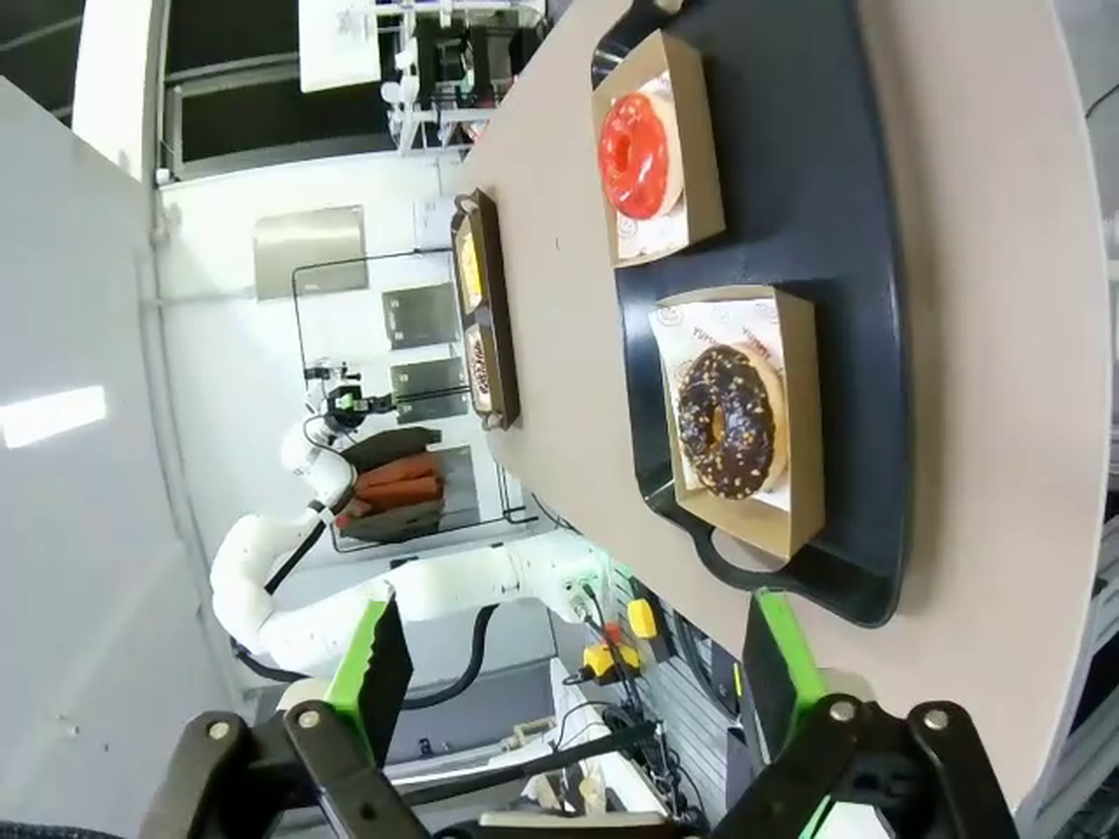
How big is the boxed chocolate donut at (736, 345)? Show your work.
Real size ≈ 15.0 cm
Opposite edges: (729, 287), (747, 541)
Size in the image = √((747 − 729)² + (541 − 287)²) = 255 px
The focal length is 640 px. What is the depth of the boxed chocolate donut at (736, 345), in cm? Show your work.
Depth = focal length × real size ÷ size in the image = 640 × 15.0 ÷ 255 = 37.6 cm
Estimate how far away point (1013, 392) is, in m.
0.21
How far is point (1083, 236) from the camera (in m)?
0.17
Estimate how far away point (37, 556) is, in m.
1.98
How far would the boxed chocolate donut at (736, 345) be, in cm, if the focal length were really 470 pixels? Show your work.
Depth = focal length × real size ÷ size in the image = 470 × 15.0 ÷ 255 = 27.6 cm
